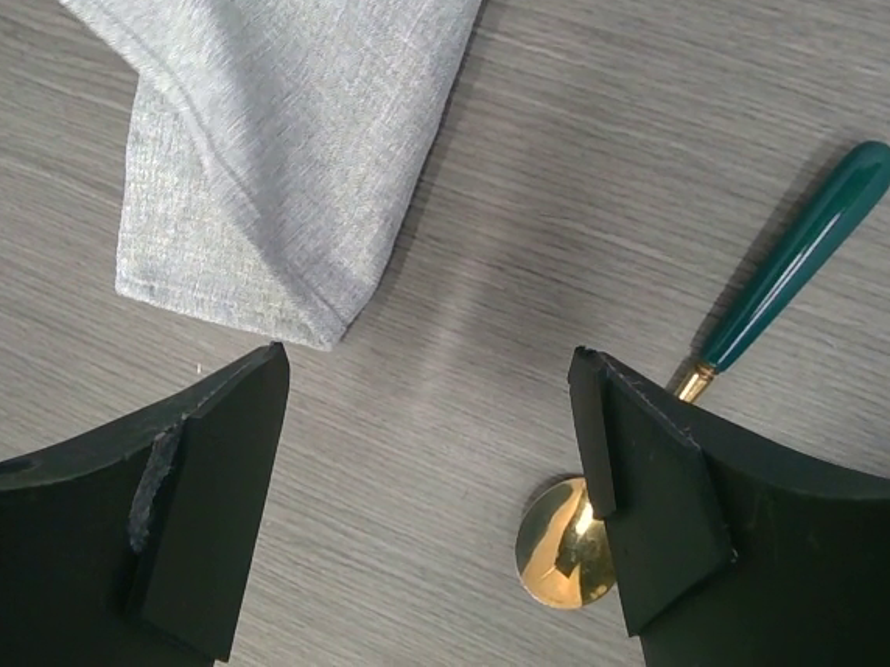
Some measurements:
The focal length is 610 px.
forward gap from the fingertips along the gripper's pointing direction to the cloth at column 291, row 45 - 131mm.
fingertip distance (the spoon at column 560, row 546) - 95mm.
hand lateral shift for the cloth at column 291, row 45 - 53mm left.
